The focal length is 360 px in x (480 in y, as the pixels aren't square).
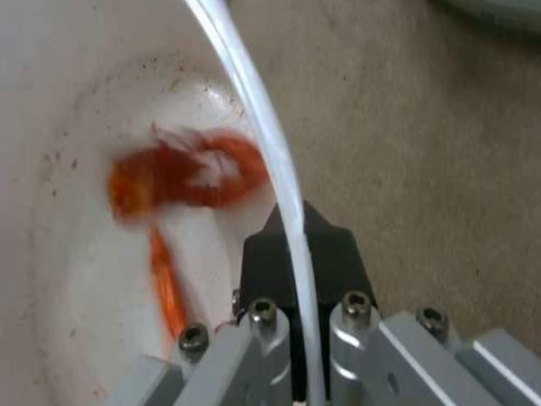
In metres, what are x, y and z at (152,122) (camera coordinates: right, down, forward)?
(-0.064, -0.032, 0.193)

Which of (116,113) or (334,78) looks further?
(334,78)

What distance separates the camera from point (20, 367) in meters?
0.200

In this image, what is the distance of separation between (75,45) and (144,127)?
46 millimetres

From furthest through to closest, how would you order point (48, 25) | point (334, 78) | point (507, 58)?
point (334, 78) > point (507, 58) > point (48, 25)

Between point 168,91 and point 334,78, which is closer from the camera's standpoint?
point 168,91

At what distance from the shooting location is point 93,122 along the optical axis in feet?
0.659

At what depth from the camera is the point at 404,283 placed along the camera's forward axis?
2.362ft

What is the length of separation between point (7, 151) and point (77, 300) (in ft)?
0.243

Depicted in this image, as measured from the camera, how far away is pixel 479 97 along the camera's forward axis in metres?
0.661

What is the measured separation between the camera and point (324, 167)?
82.0 centimetres

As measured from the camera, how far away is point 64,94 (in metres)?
0.196

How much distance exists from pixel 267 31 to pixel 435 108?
44.1cm

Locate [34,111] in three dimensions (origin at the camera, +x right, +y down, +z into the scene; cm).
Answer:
(-13.1, -3.8, 19.5)

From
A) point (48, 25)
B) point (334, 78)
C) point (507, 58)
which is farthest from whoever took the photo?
point (334, 78)

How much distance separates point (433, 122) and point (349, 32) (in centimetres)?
24.3

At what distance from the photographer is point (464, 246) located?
66.4 cm

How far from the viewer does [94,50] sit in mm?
185

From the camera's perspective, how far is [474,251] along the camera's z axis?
655 mm

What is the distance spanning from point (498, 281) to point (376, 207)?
234 mm

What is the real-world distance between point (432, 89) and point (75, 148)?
676mm

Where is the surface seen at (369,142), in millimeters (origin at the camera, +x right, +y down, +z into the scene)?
(210, -96, 769)

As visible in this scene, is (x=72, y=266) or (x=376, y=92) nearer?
(x=72, y=266)
